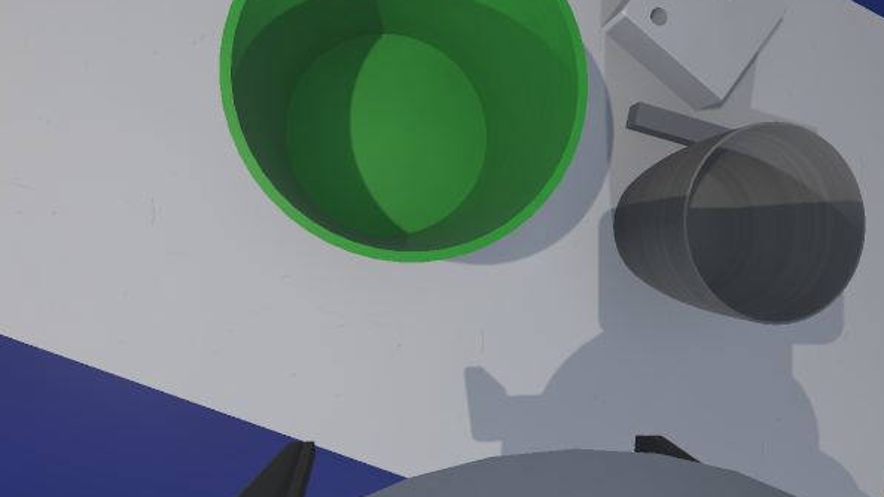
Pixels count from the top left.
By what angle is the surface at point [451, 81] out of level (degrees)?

0°

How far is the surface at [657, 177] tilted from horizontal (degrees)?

84°

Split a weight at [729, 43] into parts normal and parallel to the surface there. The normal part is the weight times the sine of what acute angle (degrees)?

90°

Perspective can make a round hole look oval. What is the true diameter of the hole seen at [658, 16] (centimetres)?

0.9 cm

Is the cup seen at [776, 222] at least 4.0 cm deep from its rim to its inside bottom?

yes

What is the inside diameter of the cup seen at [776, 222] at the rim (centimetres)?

8.2 cm

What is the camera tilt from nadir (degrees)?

11°

